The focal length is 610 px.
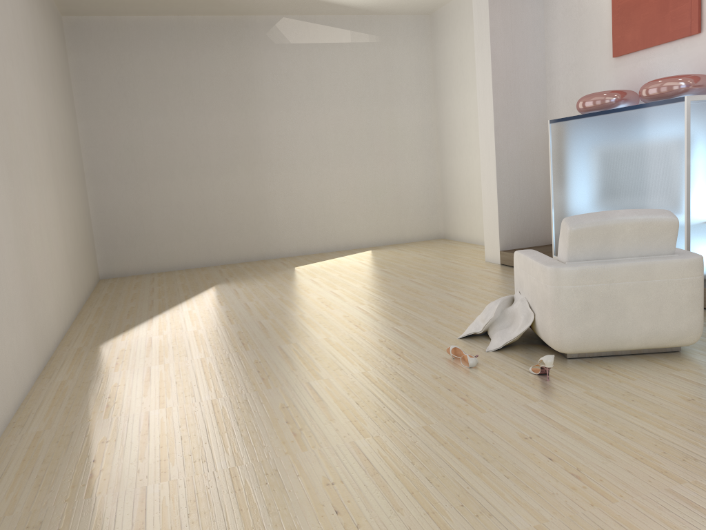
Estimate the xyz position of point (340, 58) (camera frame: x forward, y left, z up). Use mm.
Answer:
(9369, 195, 3164)

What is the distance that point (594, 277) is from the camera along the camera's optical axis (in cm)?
347

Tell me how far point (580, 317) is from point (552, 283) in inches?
9.6

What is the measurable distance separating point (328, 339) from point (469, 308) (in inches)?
52.1

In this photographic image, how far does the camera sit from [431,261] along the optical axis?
7.89m

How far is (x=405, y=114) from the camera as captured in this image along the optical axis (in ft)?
32.1

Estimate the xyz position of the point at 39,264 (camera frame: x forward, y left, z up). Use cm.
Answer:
(470, 241, 0)

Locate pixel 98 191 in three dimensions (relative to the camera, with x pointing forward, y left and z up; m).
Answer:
(8.56, 3.57, 1.03)

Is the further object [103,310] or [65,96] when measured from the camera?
[65,96]

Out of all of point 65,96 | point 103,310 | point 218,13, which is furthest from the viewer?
point 218,13

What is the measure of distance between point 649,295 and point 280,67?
7.02 meters

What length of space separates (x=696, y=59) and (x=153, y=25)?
22.3ft

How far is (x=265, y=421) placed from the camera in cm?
308

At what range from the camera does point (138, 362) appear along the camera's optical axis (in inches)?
171

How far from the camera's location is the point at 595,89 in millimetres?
6330

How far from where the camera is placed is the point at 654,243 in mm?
3531

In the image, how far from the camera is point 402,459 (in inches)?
101

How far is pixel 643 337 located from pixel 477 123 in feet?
18.8

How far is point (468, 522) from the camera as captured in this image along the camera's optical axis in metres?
2.07

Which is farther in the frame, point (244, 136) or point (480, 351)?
point (244, 136)

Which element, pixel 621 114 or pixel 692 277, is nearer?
pixel 692 277

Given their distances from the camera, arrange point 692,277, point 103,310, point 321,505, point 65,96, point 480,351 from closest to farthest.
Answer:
point 321,505, point 692,277, point 480,351, point 103,310, point 65,96

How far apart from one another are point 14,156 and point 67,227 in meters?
2.09
